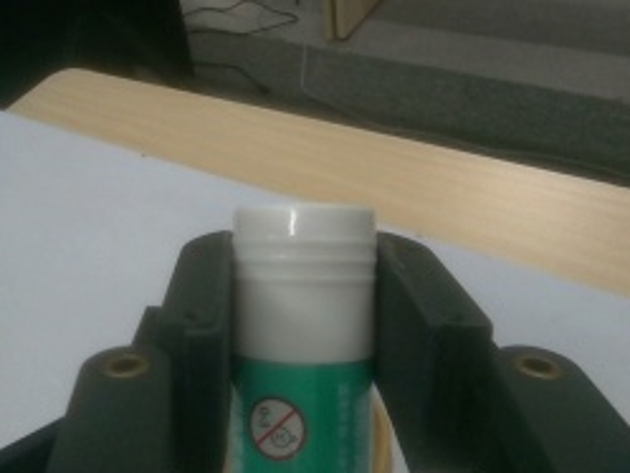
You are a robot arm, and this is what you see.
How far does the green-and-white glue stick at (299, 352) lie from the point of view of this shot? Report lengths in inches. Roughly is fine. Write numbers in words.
three inches
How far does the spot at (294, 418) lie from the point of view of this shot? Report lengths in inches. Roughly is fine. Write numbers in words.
three inches
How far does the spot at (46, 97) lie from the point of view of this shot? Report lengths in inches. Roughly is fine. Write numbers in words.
nineteen inches
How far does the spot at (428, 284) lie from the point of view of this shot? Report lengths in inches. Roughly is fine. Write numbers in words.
three inches
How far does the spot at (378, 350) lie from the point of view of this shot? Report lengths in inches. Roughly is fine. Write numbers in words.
three inches
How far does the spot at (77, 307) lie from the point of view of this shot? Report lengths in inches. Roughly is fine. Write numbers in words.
twelve inches
